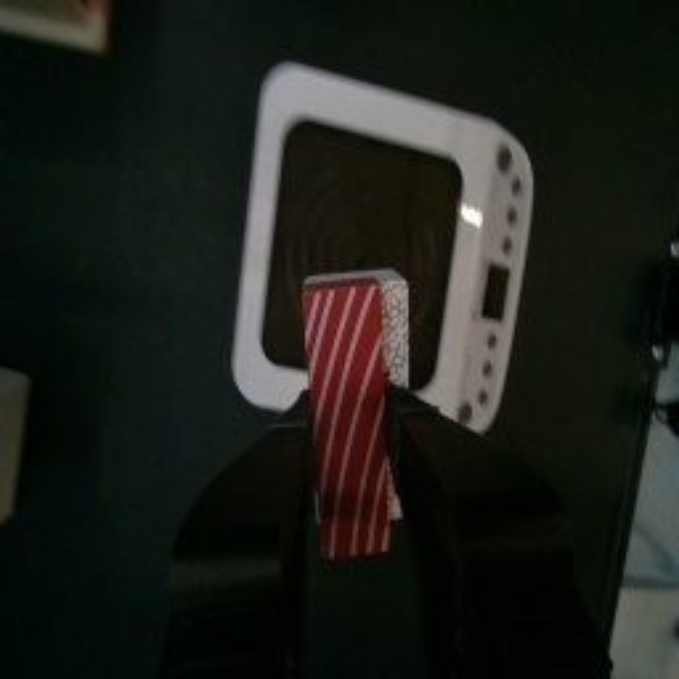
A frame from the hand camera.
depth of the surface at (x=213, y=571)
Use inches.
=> About 2.7 inches from the camera.
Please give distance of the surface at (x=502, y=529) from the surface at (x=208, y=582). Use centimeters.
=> Roughly 5.1 centimeters in a straight line.
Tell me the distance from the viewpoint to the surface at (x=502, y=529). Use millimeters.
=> It's roughly 72 millimeters from the lens.
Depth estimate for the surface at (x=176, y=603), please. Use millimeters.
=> Depth: 70 millimeters.
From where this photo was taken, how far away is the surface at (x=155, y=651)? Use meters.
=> Roughly 0.255 meters from the viewpoint.
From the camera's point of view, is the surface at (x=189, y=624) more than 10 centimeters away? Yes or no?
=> no
